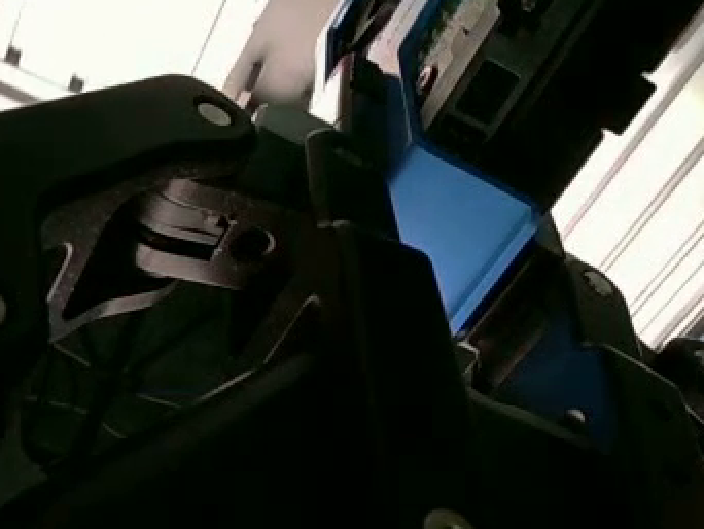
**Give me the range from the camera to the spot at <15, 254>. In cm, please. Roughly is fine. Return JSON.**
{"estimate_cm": 8}

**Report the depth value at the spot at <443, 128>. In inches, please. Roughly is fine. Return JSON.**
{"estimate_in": 5}

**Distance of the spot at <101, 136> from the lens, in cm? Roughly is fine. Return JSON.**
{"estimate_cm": 9}

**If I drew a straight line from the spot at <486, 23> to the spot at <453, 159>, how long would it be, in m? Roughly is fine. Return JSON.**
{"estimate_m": 0.02}

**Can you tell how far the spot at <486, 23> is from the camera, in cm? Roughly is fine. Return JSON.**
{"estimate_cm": 12}

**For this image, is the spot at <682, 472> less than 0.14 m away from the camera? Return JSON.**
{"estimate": true}

